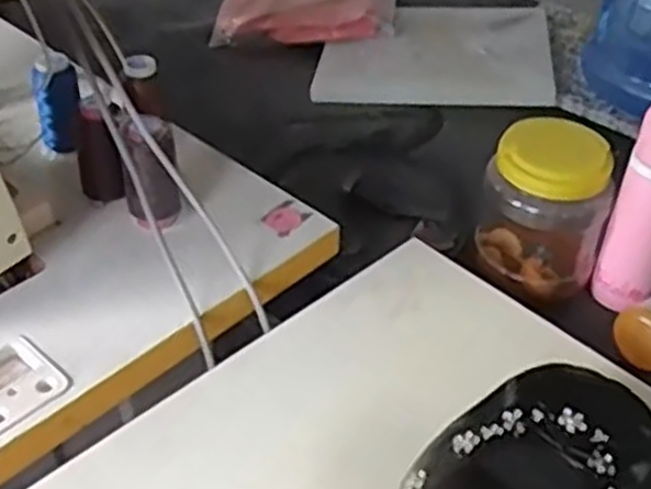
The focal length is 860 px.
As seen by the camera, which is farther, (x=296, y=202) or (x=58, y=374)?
(x=296, y=202)

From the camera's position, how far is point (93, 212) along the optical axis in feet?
2.91

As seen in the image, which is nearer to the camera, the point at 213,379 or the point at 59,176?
the point at 213,379

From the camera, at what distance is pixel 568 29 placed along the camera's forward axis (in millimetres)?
1336

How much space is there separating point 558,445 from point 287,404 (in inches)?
9.23

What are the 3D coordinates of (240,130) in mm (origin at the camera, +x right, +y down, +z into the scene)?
(-109, -147, 1105)

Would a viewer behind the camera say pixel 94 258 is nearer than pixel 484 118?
Yes

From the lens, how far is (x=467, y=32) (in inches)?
50.68

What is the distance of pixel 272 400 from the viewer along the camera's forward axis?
745 millimetres

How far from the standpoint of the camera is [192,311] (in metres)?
0.79

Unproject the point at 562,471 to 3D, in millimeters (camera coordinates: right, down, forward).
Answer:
(170, 163, 615)

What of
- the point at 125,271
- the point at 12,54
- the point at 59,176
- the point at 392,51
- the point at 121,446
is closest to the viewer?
the point at 121,446

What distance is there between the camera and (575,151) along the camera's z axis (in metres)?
0.84

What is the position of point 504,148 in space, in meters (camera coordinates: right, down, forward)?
(0.182, -0.097, 0.860)

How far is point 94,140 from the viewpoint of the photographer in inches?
33.40

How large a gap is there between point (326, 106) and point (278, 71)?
4.10 inches

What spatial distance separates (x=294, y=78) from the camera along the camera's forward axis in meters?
1.22

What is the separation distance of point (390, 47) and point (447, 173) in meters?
0.28

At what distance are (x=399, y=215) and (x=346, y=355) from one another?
26.6 cm

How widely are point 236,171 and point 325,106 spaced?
0.906 feet

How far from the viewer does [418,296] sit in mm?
831

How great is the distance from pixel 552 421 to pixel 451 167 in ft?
1.60

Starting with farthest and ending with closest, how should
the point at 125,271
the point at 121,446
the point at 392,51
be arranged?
1. the point at 392,51
2. the point at 125,271
3. the point at 121,446
